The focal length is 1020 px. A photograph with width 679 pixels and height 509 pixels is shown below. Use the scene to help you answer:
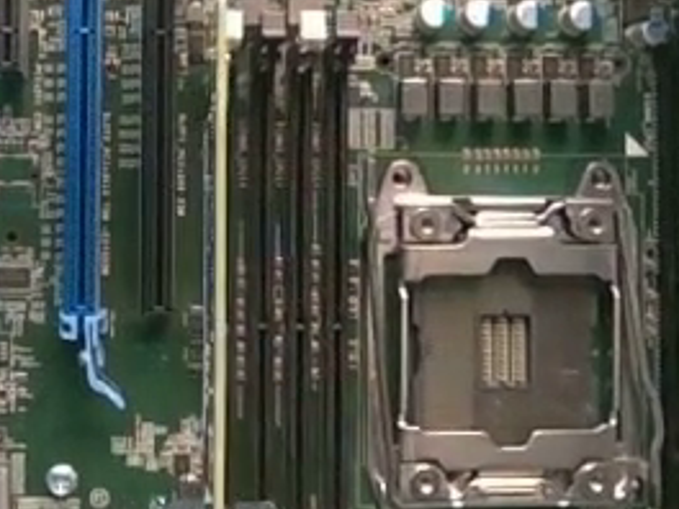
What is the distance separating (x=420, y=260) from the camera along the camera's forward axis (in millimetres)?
282

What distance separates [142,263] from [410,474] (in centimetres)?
9.1

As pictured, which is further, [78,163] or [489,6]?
[489,6]

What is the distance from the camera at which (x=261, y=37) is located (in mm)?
260

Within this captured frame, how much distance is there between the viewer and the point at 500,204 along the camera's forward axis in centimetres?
28.8

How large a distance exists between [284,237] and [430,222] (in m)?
0.04

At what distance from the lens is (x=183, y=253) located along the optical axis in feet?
0.91

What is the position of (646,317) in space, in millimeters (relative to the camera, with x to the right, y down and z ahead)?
(84, 17, 302)

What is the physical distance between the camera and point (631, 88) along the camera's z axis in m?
0.30

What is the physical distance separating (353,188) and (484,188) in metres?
0.04

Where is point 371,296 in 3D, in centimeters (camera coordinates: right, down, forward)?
(0.8, 1.1, 28.2)

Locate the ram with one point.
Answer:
(222,263)

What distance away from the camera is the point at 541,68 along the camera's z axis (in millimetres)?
292

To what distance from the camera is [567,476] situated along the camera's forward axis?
0.30 metres

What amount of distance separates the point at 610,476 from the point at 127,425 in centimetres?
13.2

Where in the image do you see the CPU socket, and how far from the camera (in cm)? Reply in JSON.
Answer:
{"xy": [497, 348], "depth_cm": 29.3}

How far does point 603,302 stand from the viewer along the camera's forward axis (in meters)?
0.30

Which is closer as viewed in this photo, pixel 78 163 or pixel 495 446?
pixel 78 163
